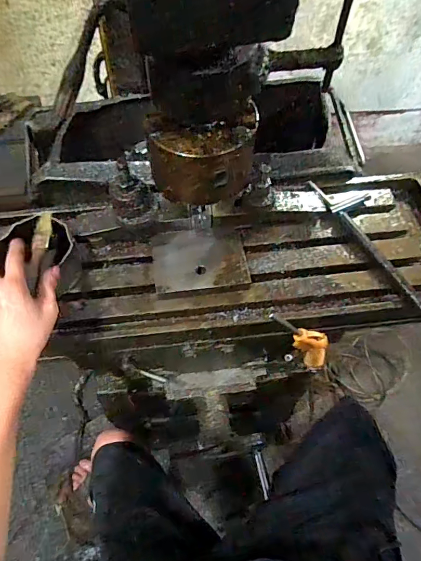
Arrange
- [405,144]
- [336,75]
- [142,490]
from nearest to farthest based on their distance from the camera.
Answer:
[142,490], [336,75], [405,144]

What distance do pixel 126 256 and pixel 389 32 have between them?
5.059ft

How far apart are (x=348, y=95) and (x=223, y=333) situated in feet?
5.181

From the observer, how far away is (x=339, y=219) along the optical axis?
612 mm

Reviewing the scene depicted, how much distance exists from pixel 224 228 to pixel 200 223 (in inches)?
1.38

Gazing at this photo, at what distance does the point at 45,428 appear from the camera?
122.6 centimetres

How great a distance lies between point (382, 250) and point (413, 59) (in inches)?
58.72

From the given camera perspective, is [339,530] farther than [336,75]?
No

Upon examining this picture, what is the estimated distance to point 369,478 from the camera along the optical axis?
0.581 meters

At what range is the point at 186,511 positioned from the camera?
0.606 metres

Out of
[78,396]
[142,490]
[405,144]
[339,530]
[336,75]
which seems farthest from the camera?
[405,144]

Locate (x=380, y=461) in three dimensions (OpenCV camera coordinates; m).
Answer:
(0.261, 0.282, 0.616)

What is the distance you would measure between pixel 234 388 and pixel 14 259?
0.400m

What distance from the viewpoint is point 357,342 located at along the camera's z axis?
1350mm

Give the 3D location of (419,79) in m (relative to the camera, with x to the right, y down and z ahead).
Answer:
(0.862, -0.829, 1.777)

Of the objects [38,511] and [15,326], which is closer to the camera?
[15,326]

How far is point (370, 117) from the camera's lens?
1.947 meters

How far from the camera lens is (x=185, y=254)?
56.3cm

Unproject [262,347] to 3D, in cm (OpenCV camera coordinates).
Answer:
(7.9, 10.7, 62.5)

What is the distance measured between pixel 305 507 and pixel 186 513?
0.185 meters

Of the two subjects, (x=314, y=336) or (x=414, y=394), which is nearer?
(x=314, y=336)

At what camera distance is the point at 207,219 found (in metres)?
0.573

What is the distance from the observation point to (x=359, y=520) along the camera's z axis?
54.3cm
